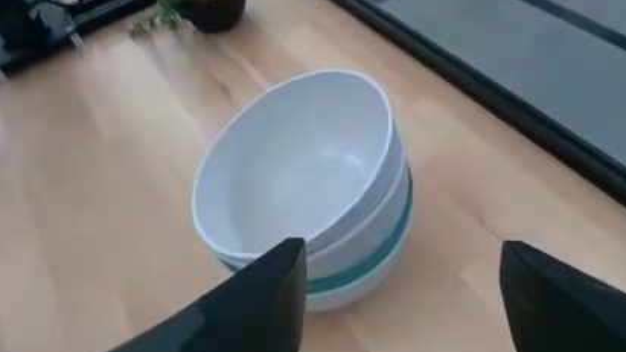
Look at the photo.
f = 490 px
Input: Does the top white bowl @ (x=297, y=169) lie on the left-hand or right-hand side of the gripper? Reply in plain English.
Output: The top white bowl @ (x=297, y=169) lies to the gripper's left.
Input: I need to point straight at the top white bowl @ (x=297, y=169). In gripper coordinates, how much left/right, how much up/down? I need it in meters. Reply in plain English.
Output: The in-plane displacement from the gripper axis to the top white bowl @ (x=297, y=169) amounts to 0.061 m to the left and 0.068 m down.
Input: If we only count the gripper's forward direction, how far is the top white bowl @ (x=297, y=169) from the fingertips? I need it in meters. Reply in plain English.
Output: Ignoring sideways offset, the top white bowl @ (x=297, y=169) is ahead of the fingertips along the approach axis by 0.266 m.
